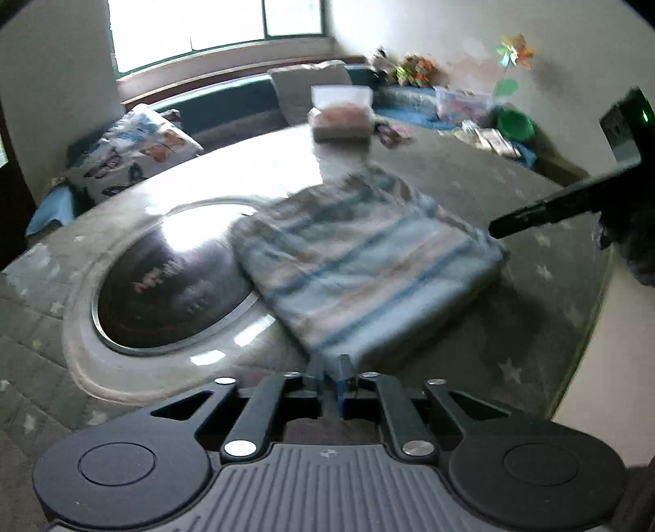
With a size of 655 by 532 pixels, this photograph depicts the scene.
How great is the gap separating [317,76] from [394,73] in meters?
0.705

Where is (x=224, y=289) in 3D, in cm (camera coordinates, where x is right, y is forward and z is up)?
(-10.4, 28.2, -0.3)

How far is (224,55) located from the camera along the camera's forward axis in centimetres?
188.0

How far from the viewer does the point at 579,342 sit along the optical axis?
21.1cm

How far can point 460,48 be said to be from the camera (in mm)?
1491

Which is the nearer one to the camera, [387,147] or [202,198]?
[202,198]

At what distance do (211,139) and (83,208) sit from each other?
2.957 feet

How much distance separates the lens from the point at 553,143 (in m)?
1.348

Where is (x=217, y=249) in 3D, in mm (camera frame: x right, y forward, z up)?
(-131, 330, 42)

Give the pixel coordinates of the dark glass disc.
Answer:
[172, 295]

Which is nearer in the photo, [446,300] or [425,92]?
[446,300]

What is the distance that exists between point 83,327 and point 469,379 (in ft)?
1.225

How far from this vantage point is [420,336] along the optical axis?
0.208 metres

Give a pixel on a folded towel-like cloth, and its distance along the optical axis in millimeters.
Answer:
(360, 262), 256 millimeters

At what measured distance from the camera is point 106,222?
0.412 metres

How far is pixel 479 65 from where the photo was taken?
1.473 meters

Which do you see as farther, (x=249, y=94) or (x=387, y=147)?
(x=249, y=94)

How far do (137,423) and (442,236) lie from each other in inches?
10.50

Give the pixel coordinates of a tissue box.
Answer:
(342, 119)

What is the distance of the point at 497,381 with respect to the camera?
196mm
